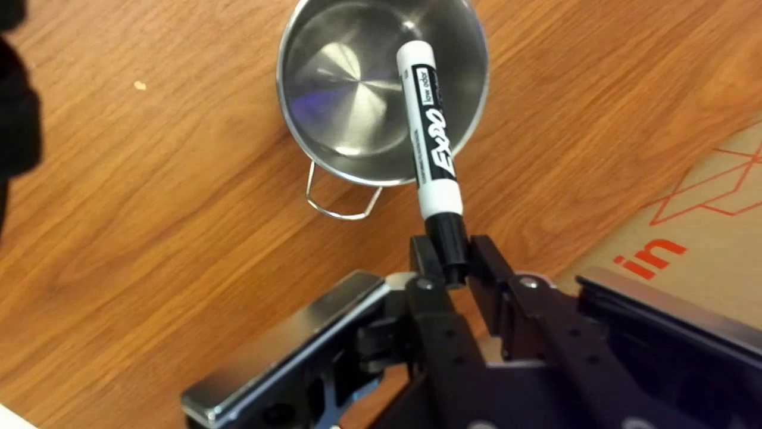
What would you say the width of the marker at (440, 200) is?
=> ~15 mm
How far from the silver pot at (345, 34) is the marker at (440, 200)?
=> ~121 mm
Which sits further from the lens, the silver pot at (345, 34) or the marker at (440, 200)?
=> the silver pot
